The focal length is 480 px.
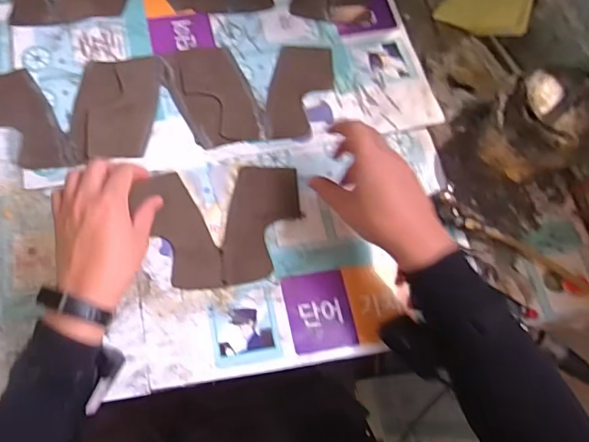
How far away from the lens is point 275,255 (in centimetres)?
54.7

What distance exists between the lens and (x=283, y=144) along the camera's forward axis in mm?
597

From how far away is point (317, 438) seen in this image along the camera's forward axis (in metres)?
0.634

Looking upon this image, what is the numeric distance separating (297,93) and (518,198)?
288 mm

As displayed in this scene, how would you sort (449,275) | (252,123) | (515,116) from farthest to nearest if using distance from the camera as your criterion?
(252,123), (515,116), (449,275)

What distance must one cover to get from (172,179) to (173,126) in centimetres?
7.2

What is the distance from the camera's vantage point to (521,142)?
1.794 feet

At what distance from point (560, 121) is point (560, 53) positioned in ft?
0.503

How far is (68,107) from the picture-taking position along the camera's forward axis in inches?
21.76

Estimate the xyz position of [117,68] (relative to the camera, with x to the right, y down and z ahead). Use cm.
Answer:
(-22.9, -19.7, 58.7)

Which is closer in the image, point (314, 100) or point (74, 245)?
point (74, 245)

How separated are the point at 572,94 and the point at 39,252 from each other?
0.575 metres

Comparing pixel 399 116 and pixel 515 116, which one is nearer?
pixel 515 116

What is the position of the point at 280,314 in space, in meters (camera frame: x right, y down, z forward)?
(-0.018, 0.101, 0.524)

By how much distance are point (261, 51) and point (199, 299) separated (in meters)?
0.343

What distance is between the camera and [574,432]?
44.0 cm

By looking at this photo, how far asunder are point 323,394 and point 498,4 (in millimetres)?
567

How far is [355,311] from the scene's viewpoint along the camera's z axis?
0.545 m

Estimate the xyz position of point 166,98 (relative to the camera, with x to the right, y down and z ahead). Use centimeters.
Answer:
(-16.4, -15.5, 58.7)

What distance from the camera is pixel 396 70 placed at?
2.158 ft

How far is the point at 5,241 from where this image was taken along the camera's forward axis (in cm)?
48.6

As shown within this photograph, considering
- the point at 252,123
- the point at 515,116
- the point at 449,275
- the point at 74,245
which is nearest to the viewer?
the point at 74,245

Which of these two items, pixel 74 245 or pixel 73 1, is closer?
pixel 74 245
